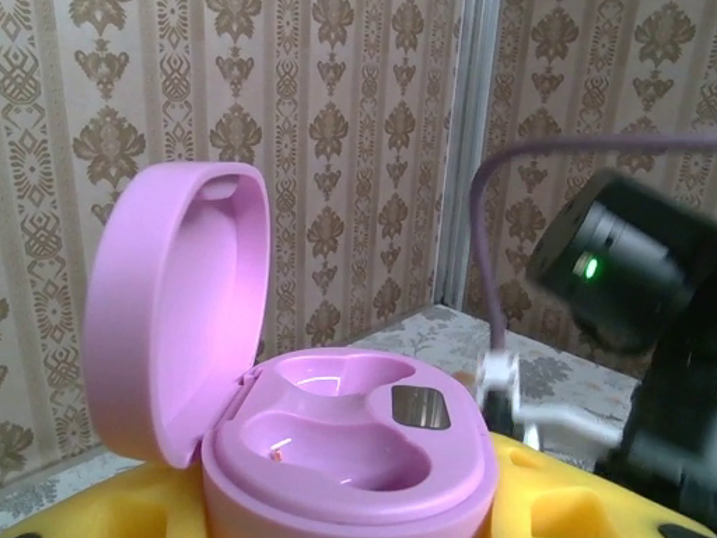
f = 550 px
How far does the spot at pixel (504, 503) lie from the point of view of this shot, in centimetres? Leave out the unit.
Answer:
6.6
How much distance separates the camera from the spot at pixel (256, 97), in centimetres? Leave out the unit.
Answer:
60.4
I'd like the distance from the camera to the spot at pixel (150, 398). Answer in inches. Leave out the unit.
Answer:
2.2
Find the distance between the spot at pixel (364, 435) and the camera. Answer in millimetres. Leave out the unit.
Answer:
76
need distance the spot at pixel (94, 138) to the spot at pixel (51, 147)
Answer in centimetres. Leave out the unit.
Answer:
3.9
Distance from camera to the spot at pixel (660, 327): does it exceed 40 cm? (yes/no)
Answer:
No
